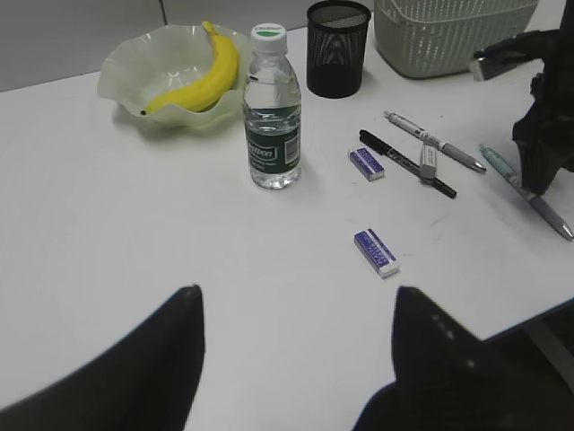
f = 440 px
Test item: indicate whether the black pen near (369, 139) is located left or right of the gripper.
right

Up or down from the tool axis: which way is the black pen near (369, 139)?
down

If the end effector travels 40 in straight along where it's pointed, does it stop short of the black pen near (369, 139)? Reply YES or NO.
NO

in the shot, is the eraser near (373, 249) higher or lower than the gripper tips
higher

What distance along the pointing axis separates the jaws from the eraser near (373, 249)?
about 10.8 in

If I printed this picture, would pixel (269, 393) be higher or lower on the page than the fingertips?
lower

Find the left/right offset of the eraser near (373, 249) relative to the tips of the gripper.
3.1 in to the right

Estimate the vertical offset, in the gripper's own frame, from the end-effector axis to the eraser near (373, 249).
4.8 in down

